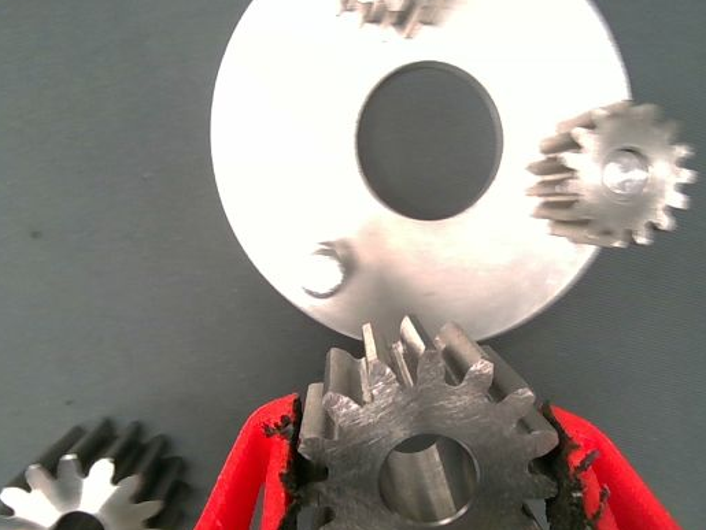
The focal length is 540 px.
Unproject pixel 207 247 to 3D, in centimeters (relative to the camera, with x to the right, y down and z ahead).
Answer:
(-4.9, -0.6, 18.2)

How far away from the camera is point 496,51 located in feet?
0.58

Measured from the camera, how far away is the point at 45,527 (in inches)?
6.13

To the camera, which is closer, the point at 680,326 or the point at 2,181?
the point at 2,181

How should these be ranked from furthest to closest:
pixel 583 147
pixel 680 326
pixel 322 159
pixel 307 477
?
pixel 680 326
pixel 322 159
pixel 583 147
pixel 307 477

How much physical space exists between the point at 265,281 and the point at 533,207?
95 millimetres

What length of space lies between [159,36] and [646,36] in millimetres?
165

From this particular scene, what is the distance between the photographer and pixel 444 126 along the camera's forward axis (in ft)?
0.60

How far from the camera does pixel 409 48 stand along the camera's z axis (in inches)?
6.85

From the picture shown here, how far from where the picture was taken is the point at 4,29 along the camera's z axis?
17.0 cm

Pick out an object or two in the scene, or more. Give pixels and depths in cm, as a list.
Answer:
- silver disc (283, 136): 17.3 cm
- smaller gear (427, 470): 9.3 cm

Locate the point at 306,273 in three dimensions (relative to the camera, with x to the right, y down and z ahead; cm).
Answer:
(-1.5, 0.3, 17.8)

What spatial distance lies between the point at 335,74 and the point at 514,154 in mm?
65

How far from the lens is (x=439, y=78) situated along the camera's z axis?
18.2 cm

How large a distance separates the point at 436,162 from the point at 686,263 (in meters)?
0.10

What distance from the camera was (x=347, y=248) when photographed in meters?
0.18

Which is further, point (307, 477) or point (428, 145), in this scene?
point (428, 145)

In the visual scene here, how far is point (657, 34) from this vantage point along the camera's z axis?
0.619 ft
